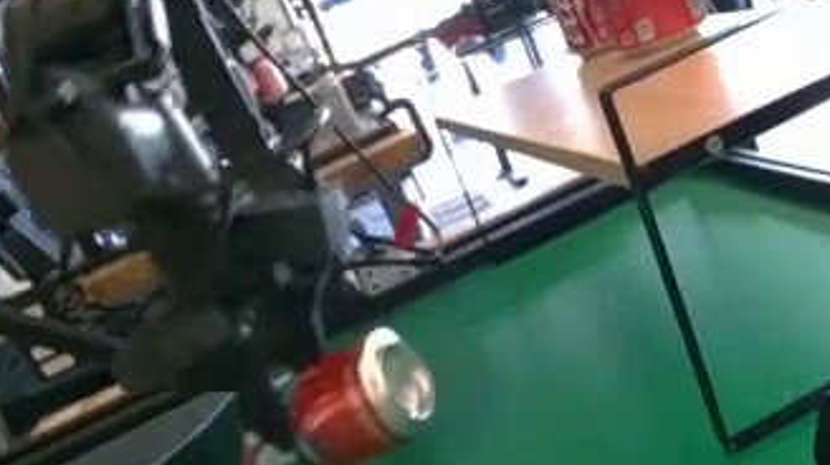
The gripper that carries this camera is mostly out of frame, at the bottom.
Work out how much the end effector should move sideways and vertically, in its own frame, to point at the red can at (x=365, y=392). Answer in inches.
Left by 2.9 in; down by 6.0 in
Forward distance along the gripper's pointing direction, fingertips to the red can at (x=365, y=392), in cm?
Approx. 31.9 cm
